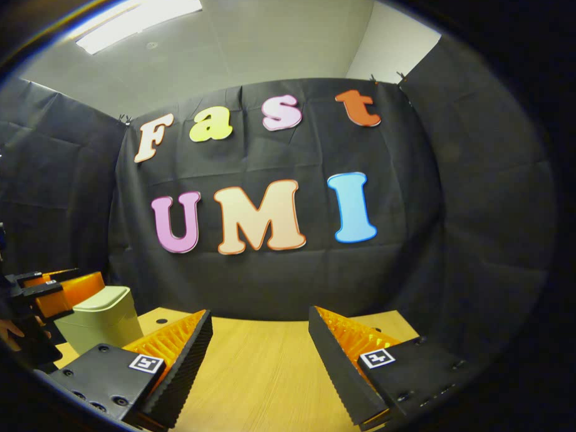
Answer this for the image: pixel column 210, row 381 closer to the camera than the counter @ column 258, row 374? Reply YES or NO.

YES

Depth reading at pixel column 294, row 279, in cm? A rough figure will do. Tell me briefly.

I'd say 71 cm.

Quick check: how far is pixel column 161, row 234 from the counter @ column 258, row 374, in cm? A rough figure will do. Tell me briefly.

76 cm or so.

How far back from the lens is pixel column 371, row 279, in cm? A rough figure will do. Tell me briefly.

68 cm.

